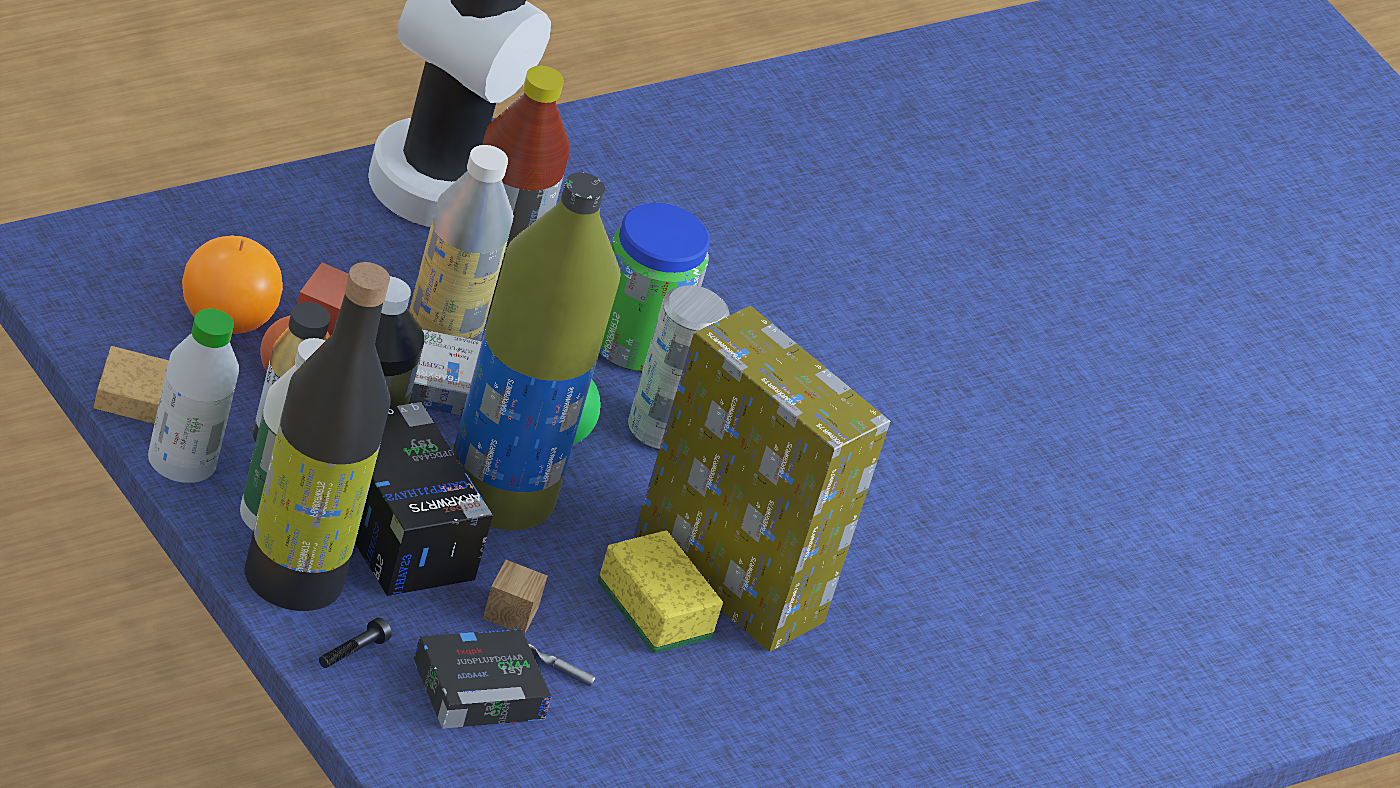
Point x=742, y=511 sits 15 feet from the camera.
distance from point x=742, y=511 to the jar located at x=649, y=272 is roughly 1 foot
From the viewpoint of this photo, point x=290, y=597 is 15 feet away.
The z-distance from the camera to point x=431, y=286 is 16 feet.
The real-world distance between the bolt located at x=372, y=634 and point x=144, y=43 is approximately 5 feet.
The z-distance from the camera to the box located at x=482, y=678 is 15 feet.
The estimated depth of the sponge located at x=660, y=591 from the camera is 15 feet.
